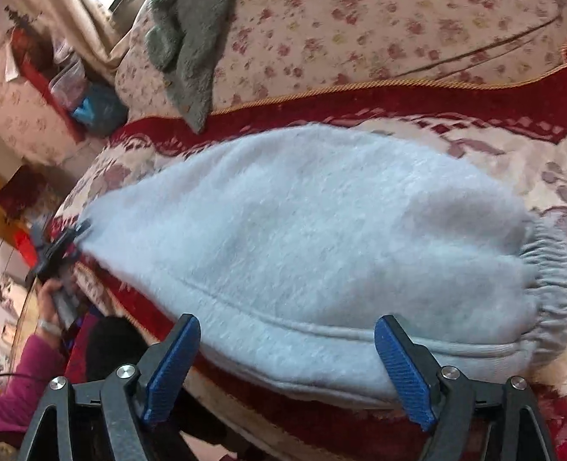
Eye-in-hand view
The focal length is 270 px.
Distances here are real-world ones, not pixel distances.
Euclidean pixel (439, 66)–pixel (289, 94):
30.2 centimeters
range to pixel (142, 401):
5.6 centimeters
pixel (342, 152) depth:
21.7 centimeters
